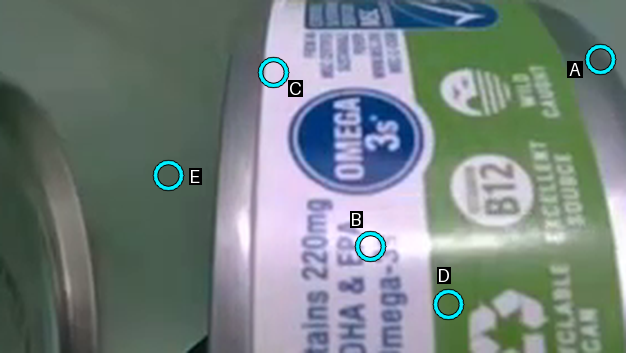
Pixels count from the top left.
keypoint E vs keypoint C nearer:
Keypoint C
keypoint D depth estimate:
2.3 inches
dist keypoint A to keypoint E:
3.1 inches
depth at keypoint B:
2.4 inches
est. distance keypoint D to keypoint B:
0.3 inches
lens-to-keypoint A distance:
3.2 inches
